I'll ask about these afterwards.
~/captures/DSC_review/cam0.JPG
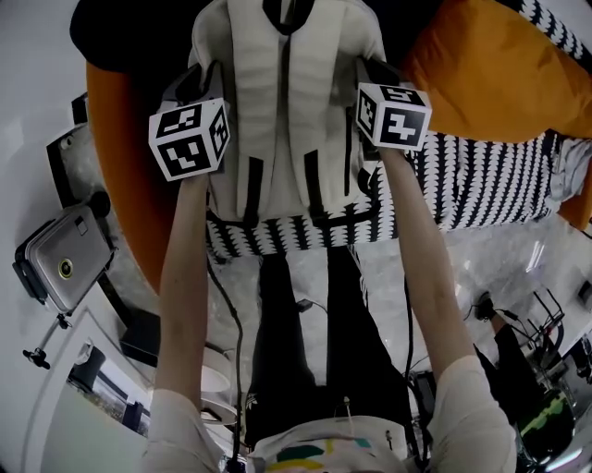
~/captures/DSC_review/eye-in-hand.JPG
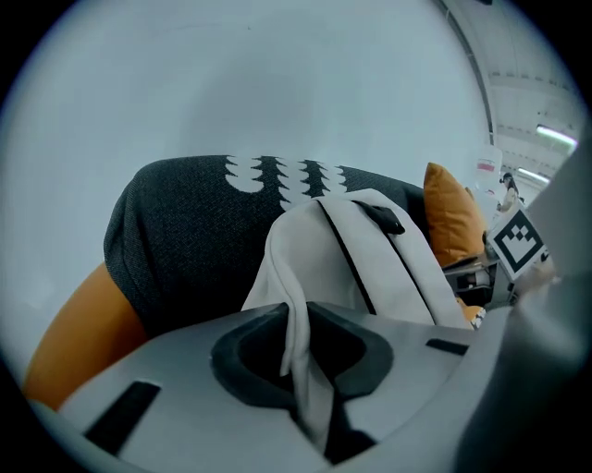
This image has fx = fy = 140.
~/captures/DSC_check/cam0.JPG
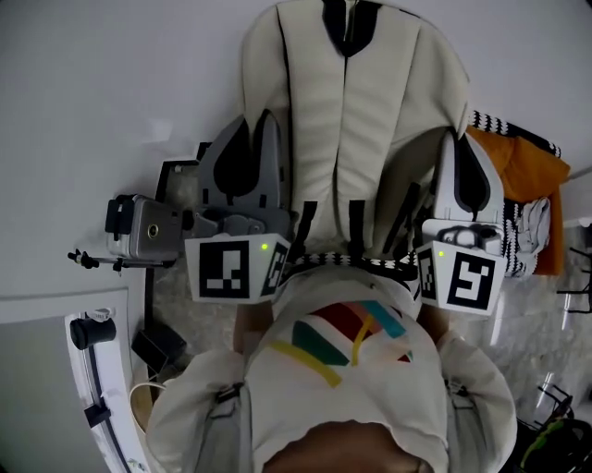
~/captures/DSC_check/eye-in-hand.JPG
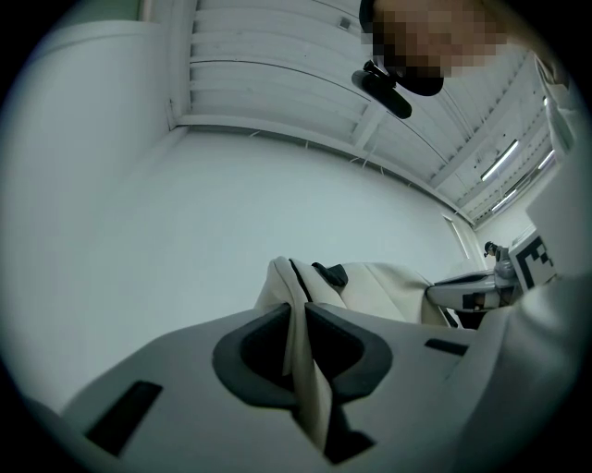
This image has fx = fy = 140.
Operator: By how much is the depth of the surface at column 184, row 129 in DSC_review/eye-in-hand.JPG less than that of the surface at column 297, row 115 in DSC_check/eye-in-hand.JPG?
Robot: 95.7 centimetres.
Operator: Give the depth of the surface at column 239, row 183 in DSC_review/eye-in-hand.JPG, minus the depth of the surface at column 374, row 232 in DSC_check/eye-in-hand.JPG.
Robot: -77.3 centimetres.
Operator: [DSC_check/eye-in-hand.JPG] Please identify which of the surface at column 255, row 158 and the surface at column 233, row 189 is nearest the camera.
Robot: The surface at column 233, row 189.
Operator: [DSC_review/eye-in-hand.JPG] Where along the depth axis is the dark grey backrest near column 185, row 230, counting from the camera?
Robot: Roughly 12.9 centimetres.
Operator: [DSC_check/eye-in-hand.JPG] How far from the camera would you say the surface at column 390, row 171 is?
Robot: Roughly 162.2 centimetres.
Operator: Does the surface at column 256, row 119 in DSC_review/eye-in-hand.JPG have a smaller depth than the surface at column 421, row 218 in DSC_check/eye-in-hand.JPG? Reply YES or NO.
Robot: YES.
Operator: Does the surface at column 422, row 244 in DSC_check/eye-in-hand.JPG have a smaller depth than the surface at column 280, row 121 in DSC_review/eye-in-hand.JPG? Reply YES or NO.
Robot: NO.
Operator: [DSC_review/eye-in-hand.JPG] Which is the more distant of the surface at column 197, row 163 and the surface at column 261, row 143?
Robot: The surface at column 261, row 143.
